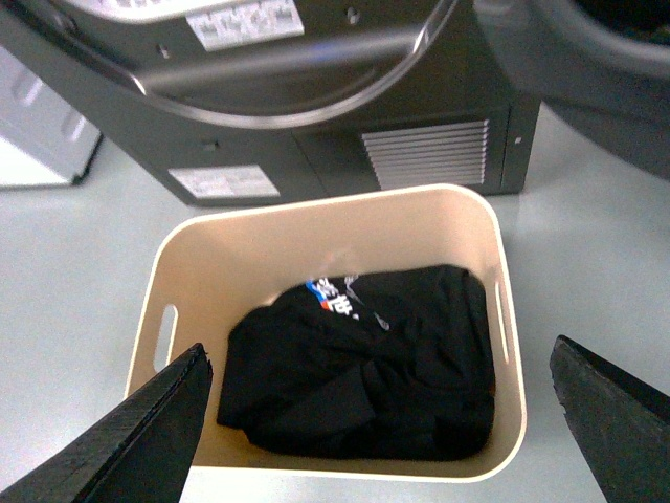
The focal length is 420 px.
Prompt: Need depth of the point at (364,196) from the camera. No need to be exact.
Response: approximately 41 centimetres

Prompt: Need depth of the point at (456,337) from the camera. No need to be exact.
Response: approximately 47 centimetres

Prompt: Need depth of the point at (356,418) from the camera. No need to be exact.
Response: approximately 47 centimetres

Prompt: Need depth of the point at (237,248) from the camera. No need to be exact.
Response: approximately 53 centimetres

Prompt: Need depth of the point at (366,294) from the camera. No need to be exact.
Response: approximately 56 centimetres

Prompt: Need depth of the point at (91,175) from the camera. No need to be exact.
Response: approximately 95 centimetres

